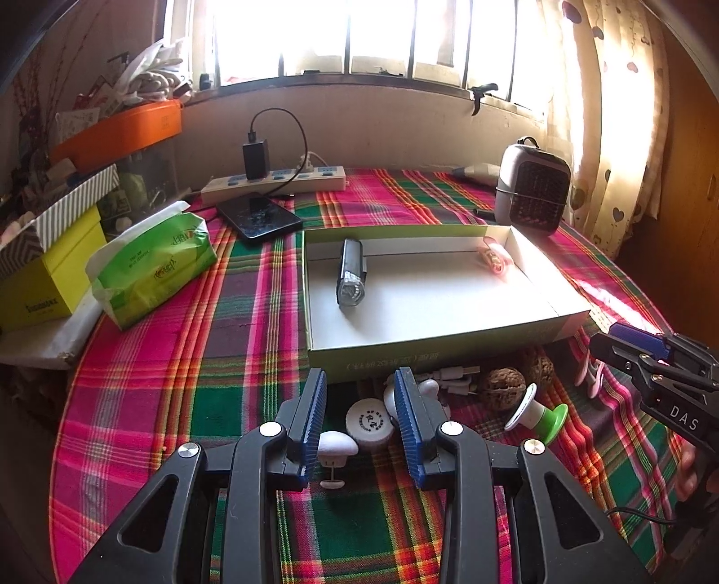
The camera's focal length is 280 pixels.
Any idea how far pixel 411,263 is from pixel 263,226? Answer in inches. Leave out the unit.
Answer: 7.2
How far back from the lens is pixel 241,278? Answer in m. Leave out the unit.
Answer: 0.255
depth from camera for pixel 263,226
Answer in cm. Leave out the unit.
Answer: 31.5
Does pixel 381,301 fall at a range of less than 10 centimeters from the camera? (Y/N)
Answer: N.
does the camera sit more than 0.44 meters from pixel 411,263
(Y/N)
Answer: N.
